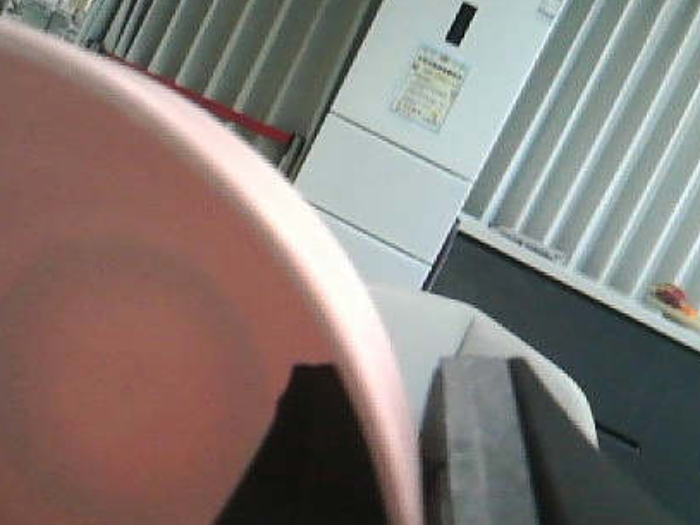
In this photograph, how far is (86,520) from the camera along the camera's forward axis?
0.15 m

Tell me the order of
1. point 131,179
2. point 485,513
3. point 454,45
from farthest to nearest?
1. point 454,45
2. point 131,179
3. point 485,513

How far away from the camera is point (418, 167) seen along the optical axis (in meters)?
2.88

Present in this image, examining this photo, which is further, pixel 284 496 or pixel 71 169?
pixel 71 169

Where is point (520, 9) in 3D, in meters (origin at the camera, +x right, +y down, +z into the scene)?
(0.583, -0.865, 2.825)

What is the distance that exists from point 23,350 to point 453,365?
0.266 ft

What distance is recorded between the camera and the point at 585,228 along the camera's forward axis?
3576mm

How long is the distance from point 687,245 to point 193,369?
3671 millimetres

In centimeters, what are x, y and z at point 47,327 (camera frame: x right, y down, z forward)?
(-5.1, 1.1, 14.9)

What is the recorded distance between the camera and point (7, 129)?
0.12 metres

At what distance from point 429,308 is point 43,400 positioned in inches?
37.02

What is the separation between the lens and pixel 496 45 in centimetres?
284.1

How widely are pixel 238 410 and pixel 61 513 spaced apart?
0.04 meters

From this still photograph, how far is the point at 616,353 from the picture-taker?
114.45 inches

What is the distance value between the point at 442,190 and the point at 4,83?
109.45 inches

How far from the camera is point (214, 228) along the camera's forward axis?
131 mm

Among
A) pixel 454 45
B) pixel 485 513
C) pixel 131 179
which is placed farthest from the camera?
pixel 454 45

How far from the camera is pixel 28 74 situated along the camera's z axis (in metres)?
0.12

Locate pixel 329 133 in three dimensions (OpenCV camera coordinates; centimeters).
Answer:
(-7.2, -44.9, 292.8)

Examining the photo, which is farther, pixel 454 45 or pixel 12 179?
pixel 454 45

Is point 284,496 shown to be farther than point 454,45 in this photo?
No

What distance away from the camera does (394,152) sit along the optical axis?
2888 mm
